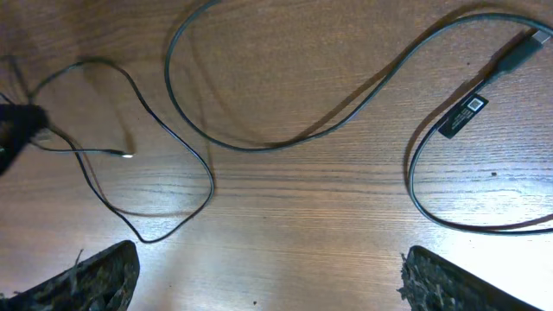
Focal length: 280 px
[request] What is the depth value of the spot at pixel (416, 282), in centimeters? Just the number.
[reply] 8.8
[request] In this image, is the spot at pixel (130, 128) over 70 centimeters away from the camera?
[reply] No.
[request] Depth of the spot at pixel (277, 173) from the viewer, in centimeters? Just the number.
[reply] 27.7
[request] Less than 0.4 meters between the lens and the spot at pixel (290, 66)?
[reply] Yes.
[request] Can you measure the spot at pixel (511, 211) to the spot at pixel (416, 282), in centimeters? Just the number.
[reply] 20.4
